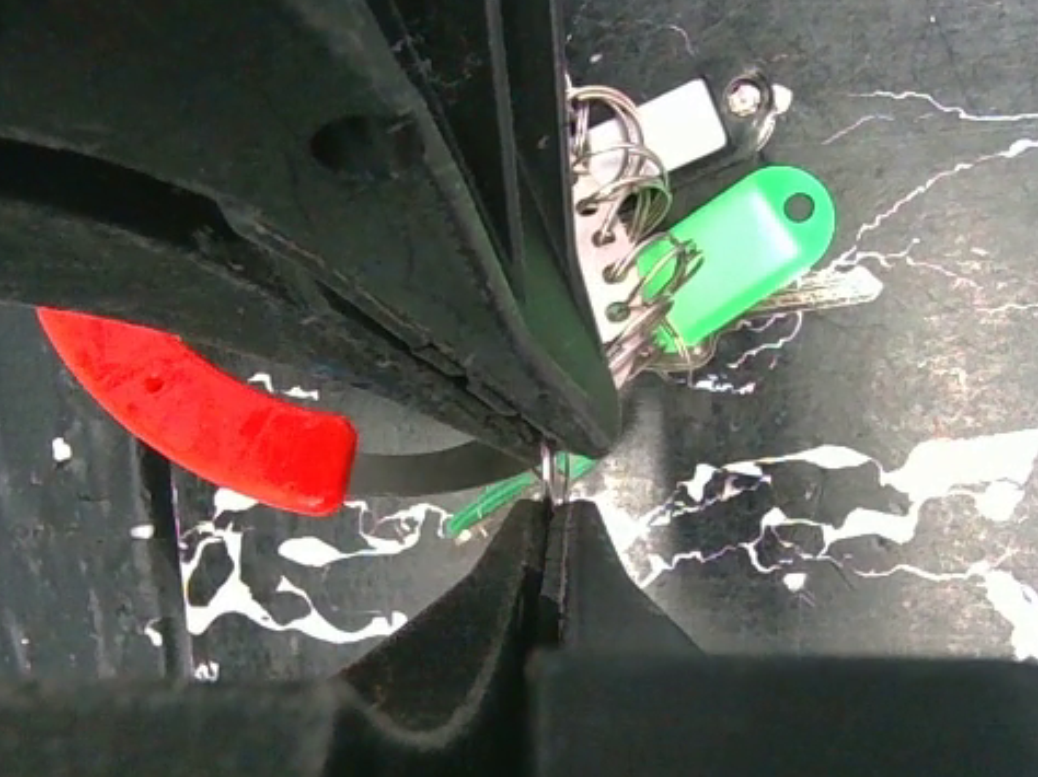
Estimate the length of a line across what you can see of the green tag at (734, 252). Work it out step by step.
Real span ≈ 3.6 cm
Edge pixels: (675, 293), (825, 190)
Span in the image = √((825 - 675)² + (293 - 190)²) = 182 px
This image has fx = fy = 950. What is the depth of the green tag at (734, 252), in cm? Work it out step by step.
Distance from the camera = focal length · real span / span in the image = 950 · 3.6 / 182 = 18.8 cm
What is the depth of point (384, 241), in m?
0.086
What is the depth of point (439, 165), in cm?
8.0
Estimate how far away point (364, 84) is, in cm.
6.4
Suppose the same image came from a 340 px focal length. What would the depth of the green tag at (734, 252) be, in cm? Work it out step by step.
Distance from the camera = focal length · real span / span in the image = 340 · 3.6 / 182 = 6.7 cm
